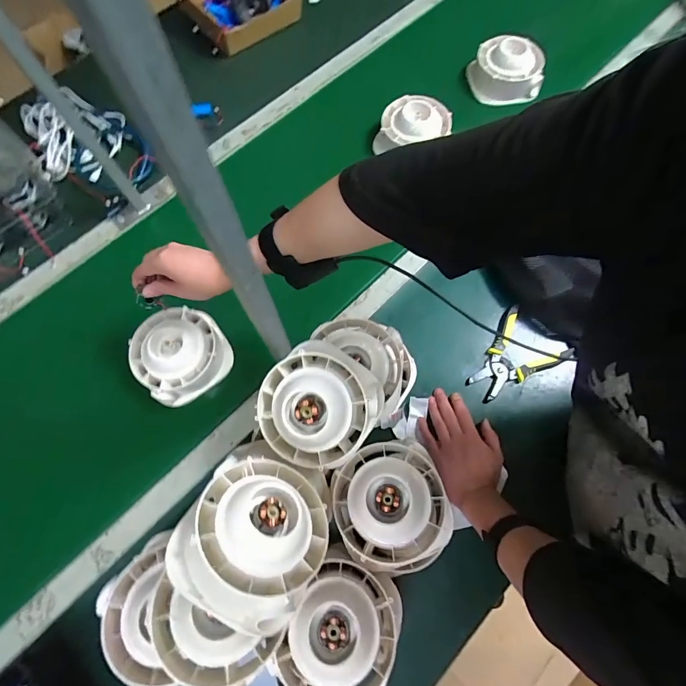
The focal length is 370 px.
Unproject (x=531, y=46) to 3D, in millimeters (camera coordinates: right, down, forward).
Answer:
(372, -586, 734)

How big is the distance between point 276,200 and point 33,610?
2.877 feet

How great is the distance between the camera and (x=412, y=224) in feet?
1.146

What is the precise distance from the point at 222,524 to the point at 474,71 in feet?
2.961

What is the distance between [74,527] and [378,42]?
1.135 m

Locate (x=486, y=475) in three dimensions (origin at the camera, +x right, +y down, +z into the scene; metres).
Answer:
(0.189, 0.174, 0.489)

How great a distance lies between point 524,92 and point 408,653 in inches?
38.48

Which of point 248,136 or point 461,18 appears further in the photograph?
point 461,18

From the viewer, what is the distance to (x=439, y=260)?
0.383 metres

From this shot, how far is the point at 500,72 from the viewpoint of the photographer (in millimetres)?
725

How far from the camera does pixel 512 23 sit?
1.068 m

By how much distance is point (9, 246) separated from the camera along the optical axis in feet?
2.120

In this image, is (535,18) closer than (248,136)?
No

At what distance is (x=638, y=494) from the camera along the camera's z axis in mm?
276

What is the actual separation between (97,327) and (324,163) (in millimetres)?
611

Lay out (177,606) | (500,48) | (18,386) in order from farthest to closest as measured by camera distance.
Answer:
(500,48), (18,386), (177,606)

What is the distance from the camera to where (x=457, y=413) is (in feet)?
1.754

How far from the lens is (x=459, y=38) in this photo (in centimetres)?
99.9

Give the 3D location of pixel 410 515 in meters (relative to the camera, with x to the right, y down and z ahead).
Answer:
(0.076, 0.193, 0.414)

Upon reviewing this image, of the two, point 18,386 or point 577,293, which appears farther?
point 18,386

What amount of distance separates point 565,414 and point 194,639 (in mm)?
544

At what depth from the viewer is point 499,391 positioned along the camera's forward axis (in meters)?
0.568

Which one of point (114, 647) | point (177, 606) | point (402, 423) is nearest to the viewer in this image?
point (177, 606)
